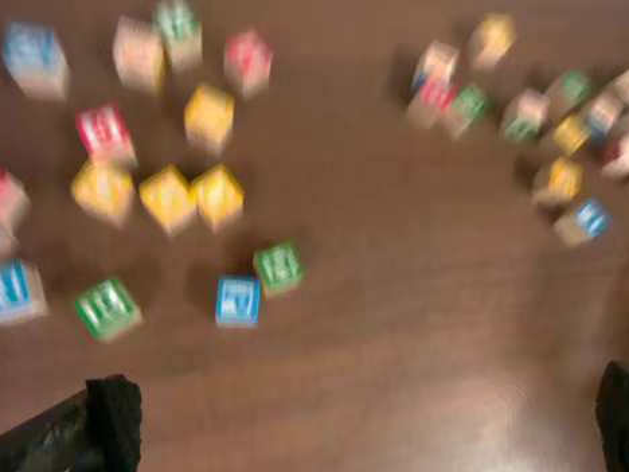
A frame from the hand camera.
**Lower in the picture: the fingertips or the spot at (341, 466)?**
the spot at (341, 466)

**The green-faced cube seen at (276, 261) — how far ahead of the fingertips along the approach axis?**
23.4 cm

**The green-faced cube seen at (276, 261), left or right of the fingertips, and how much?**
6.2 cm to the left

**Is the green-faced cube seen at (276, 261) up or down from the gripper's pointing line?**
down

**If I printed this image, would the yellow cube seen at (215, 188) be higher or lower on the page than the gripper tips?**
higher

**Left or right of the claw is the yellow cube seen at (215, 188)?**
left

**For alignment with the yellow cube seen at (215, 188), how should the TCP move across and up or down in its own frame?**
11.1 cm to the left and 4.2 cm down

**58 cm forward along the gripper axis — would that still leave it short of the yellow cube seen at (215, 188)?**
nope

